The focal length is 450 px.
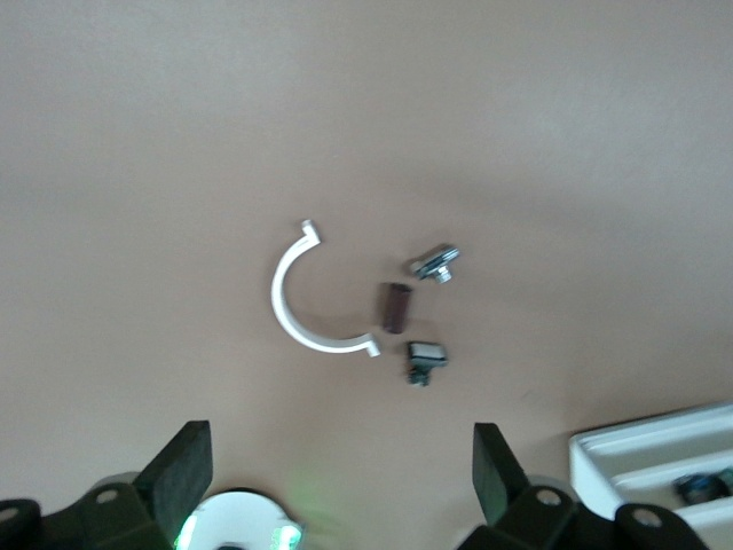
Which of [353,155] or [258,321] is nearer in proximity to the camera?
[353,155]

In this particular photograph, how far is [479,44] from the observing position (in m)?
0.480

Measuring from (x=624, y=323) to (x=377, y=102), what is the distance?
45.8cm

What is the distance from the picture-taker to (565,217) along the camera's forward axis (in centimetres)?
56.0

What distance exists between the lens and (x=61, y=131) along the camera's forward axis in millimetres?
482

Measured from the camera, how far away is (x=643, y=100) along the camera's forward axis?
514mm

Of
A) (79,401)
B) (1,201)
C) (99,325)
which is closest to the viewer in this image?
(1,201)

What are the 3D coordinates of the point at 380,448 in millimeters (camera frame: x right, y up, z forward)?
(16, -257, 675)

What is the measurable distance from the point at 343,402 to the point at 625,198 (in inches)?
18.30

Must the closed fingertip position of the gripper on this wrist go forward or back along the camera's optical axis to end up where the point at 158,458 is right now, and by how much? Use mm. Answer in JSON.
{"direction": "back", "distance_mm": 39}

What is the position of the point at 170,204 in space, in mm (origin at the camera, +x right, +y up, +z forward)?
(-235, 89, 520)

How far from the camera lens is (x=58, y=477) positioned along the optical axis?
653mm

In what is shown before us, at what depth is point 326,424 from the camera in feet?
2.137

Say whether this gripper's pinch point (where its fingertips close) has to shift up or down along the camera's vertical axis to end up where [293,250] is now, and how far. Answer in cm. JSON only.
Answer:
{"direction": "up", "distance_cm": 9.8}

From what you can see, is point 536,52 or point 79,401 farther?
point 79,401

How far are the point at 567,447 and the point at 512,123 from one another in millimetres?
510

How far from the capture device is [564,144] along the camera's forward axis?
52.7 cm

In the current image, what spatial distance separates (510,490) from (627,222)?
55.8 centimetres

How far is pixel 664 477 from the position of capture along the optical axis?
2.020 feet

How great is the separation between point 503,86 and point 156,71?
0.378m

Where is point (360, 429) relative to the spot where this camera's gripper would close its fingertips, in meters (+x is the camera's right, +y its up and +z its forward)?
(-0.004, -0.159, 0.495)

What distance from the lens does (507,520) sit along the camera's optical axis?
9.9 cm

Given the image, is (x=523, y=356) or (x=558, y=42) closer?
(x=558, y=42)

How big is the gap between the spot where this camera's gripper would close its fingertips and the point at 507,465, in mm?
67

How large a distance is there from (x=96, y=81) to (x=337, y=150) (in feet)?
0.865

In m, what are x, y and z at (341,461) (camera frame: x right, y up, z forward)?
(-0.043, -0.278, 0.679)

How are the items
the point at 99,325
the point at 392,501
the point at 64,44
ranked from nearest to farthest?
1. the point at 64,44
2. the point at 99,325
3. the point at 392,501
